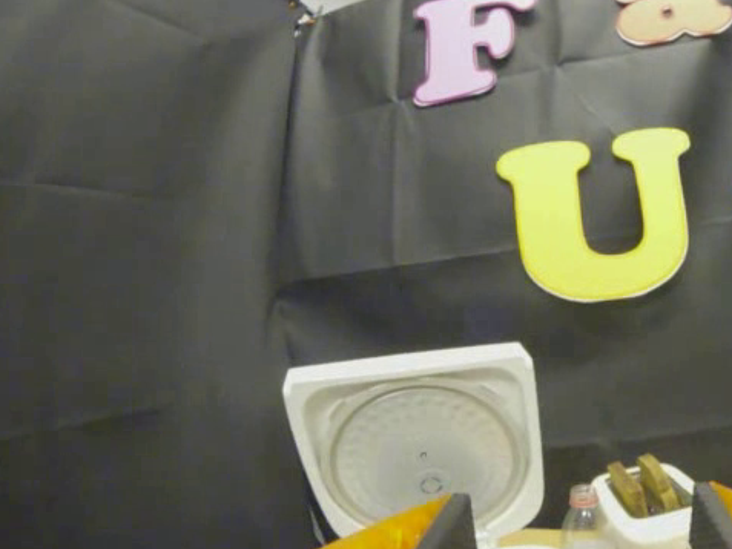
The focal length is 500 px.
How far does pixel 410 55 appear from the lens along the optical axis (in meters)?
1.078

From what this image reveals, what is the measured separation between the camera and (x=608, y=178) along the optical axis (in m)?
0.798

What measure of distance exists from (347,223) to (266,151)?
30.2cm

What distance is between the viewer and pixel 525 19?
37.23 inches

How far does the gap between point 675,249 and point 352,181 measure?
0.694 metres

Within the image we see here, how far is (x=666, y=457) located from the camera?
705 mm

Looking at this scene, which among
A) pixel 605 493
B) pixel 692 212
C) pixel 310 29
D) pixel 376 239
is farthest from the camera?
pixel 310 29

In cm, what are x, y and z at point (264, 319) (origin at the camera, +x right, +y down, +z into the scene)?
(-22.8, 10.7, 106.2)

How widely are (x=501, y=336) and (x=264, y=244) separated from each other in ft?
1.867

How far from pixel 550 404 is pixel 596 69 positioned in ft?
2.527

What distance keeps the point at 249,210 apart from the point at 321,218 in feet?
0.553

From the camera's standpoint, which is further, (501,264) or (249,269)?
(249,269)

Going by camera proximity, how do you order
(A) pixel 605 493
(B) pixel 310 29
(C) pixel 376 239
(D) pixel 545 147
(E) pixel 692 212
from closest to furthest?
(A) pixel 605 493
(E) pixel 692 212
(D) pixel 545 147
(C) pixel 376 239
(B) pixel 310 29

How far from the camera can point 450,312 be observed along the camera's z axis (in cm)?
93.1

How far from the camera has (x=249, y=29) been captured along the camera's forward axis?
1.112 meters

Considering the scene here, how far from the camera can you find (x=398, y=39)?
1.105m

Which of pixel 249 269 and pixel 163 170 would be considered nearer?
pixel 163 170

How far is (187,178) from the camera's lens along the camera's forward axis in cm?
96.5

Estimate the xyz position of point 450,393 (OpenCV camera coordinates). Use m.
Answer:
(0.082, 0.139, 0.489)

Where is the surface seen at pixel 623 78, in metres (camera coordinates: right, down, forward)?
(0.473, -0.454, 0.801)

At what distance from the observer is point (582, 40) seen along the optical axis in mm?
866

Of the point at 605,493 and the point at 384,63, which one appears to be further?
the point at 384,63

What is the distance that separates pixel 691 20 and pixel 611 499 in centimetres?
104.7
